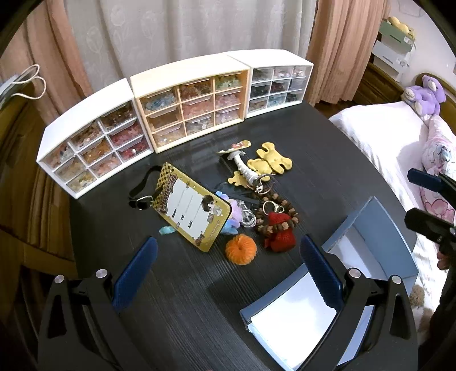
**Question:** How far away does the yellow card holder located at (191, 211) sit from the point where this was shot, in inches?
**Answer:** Looks like 7.6 inches.

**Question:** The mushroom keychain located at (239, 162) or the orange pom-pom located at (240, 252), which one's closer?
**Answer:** Pretty sure it's the orange pom-pom.

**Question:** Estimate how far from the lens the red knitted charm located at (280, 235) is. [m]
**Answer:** Somewhere near 0.190 meters.

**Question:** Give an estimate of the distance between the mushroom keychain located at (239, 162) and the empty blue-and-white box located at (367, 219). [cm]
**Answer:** About 21.7 centimeters apart.

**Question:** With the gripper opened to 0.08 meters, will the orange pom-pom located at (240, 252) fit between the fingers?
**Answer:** yes

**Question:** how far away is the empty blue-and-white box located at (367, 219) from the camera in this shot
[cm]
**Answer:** Maybe 19.3 centimeters.

